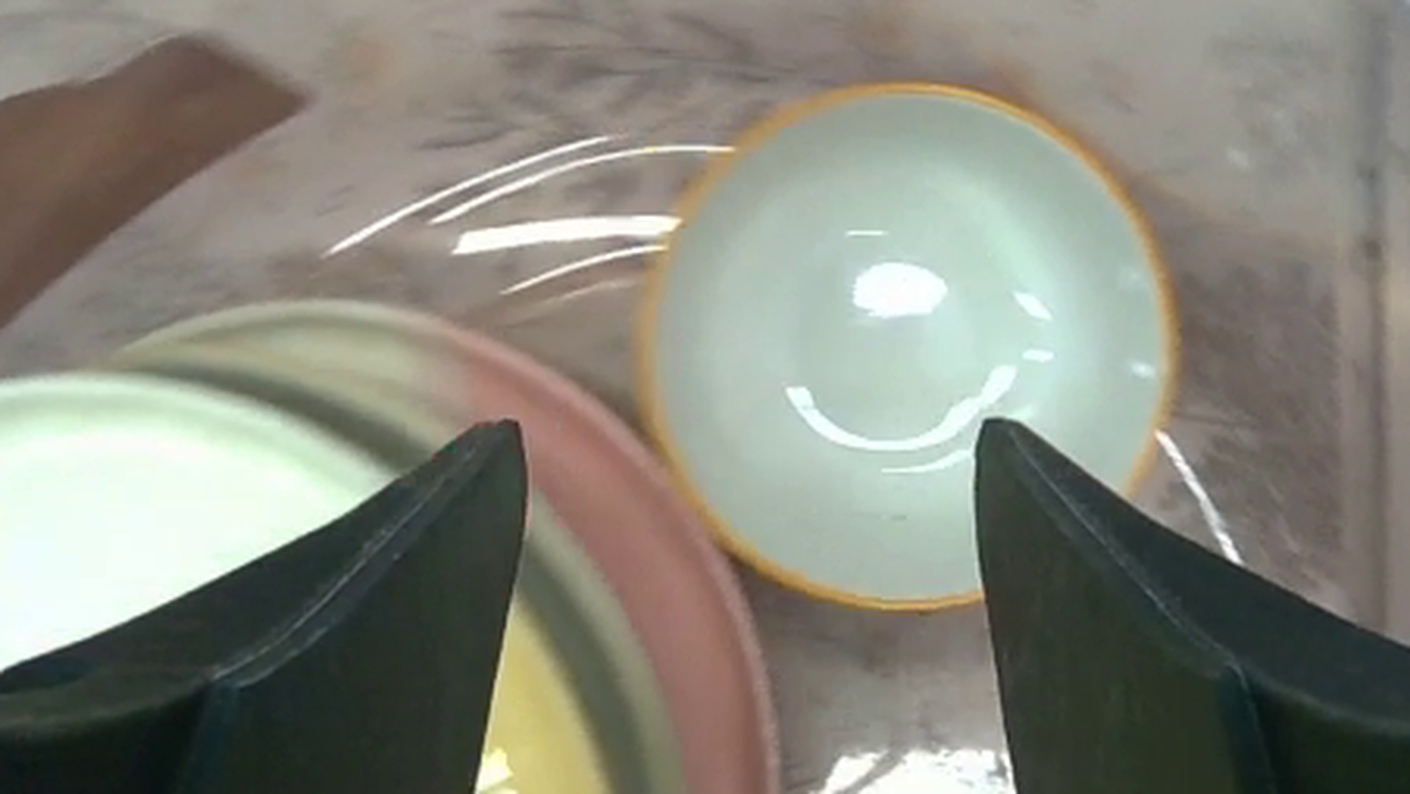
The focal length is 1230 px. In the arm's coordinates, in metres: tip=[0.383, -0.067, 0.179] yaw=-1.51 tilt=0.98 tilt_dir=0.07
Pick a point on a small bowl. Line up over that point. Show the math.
Small bowl: at (905, 264)
Spot straight below the gripper: (762, 437)
Error right in the image ≈ 0.033 m
Error up in the image ≈ 0.040 m
Image right, in the arm's axes = (cos(yaw), sin(yaw)) = (cos(-1.51), sin(-1.51)) = (0.061, -0.998)
Image up, in the arm's axes = (-sin(yaw), cos(yaw)) = (0.998, 0.061)
Move = error right × image right + error up × image up = 0.033 × (0.061, -0.998) + 0.040 × (0.998, 0.061) = (0.042, -0.030) m
New position = tip + move = (0.383, -0.067) + (0.042, -0.030) = (0.425, -0.097) m
Length of the move = √(0.042² + (-0.030)²) = 0.052 m
Lined up to begin with (within 0.02 m)? 0.052 ≥ 0.02, so no
